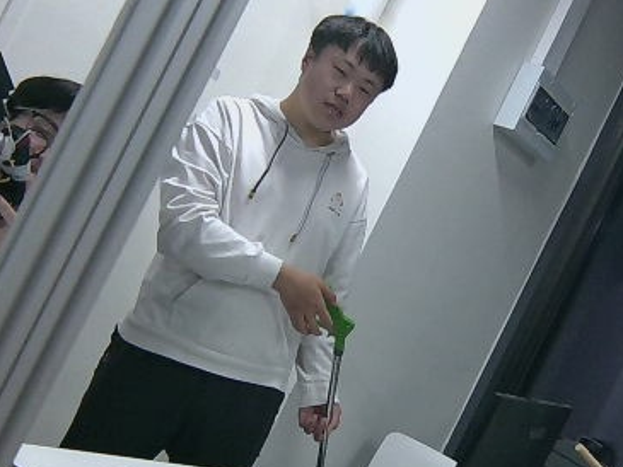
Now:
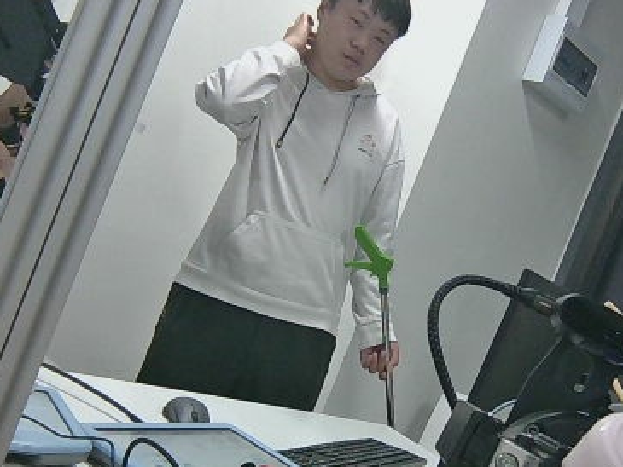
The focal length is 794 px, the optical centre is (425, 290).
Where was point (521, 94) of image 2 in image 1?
[491, 138]
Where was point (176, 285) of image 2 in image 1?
[118, 337]
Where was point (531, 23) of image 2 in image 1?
[507, 67]
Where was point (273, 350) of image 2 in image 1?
[218, 407]
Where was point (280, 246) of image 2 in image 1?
[234, 301]
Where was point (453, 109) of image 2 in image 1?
[421, 152]
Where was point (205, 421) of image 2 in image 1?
out of view
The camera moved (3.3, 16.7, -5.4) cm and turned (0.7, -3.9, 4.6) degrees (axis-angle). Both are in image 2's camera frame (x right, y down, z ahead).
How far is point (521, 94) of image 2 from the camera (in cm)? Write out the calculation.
Match in image 1: (491, 138)
Lens distortion: small
Corrected for the turn = (491, 138) rotated by (-0.7, 3.9, -4.6) degrees = (533, 140)
Parallax in y = 140 - 94 = 46 px
Pixels from centre = 140 - 290 = -150 px
Depth = (focal length * move down - pixels from centre * move ahead) / parallax = (794 * 16.7 - (-150) * (-5.4)) / 46 = (13259.8 - 810) / 46 = 12449.8 / 46 = 270.6 cm
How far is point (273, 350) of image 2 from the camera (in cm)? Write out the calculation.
Match in image 1: (218, 407)
Lens distortion: small
Corrected for the turn = (218, 407) rotated by (-0.7, 3.9, -4.6) degrees = (285, 429)
Parallax in y = 429 - 350 = 79 px
Pixels from centre = 429 - 290 = 139 px
Depth = (focal length * move down - pixels from centre * move ahead) / parallax = (794 * 16.7 - 139 * (-5.4)) / 79 = (13259.8 - (-750.6)) / 79 = 14010.4 / 79 = 177.3 cm
